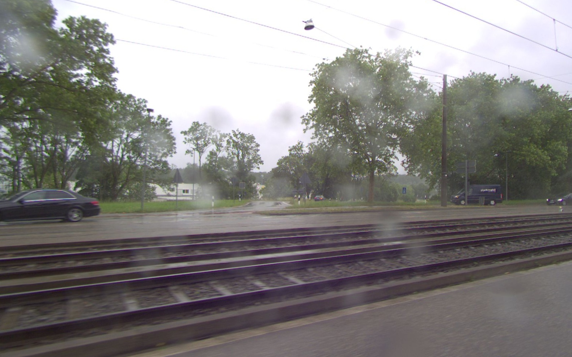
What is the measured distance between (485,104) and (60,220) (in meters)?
48.3

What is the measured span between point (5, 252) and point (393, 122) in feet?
94.1

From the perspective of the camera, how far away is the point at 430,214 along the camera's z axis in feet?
58.9

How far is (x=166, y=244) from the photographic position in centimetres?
869

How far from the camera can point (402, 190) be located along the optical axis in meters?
49.0

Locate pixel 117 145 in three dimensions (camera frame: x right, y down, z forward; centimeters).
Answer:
(-2387, -446, 5119)

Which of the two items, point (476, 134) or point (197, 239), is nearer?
point (197, 239)

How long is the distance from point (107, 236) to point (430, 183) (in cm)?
5129

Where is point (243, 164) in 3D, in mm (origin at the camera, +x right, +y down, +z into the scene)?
(-8766, -2716, 74381)

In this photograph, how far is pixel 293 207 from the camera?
23364 millimetres

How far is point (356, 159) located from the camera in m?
35.4

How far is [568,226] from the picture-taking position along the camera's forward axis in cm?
1340

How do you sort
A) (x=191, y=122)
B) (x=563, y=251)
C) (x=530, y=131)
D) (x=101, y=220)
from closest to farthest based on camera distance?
(x=563, y=251) → (x=101, y=220) → (x=530, y=131) → (x=191, y=122)

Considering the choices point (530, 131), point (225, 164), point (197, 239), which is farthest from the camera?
point (225, 164)

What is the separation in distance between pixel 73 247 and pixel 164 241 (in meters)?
1.99

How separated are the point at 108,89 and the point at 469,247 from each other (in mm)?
19726

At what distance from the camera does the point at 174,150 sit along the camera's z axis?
50.5m

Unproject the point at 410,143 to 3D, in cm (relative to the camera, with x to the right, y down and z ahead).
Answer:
(1145, -304, 3259)

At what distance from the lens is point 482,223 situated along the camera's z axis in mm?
15200

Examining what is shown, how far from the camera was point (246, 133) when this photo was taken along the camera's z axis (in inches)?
3064

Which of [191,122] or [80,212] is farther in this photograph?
[191,122]

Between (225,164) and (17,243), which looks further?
(225,164)

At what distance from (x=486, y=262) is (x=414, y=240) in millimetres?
3391
